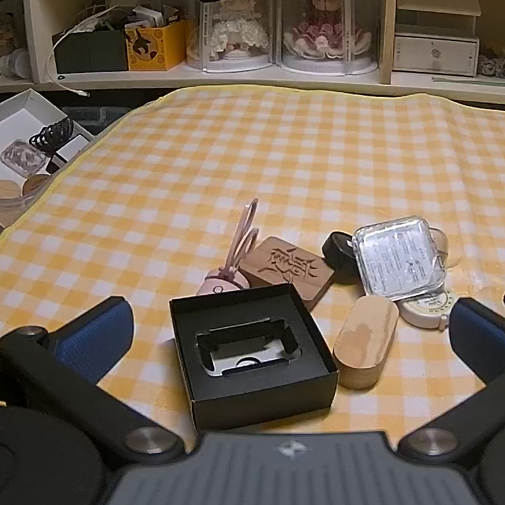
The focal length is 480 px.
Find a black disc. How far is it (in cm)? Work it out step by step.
Position in the image: (339, 248)
Edges: (334, 232), (344, 284)
Size in the image = sqrt((344 - 334)^2 + (284 - 232)^2) = 53 px
Physical size: about 5.0 cm
Depth = focal length * physical size / size in the image = 480 * 5.0 / 53 = 45.3 cm
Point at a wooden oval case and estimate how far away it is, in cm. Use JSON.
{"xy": [366, 341], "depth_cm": 34.3}
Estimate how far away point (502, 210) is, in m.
0.53
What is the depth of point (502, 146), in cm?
65.7
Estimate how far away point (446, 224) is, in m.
0.51
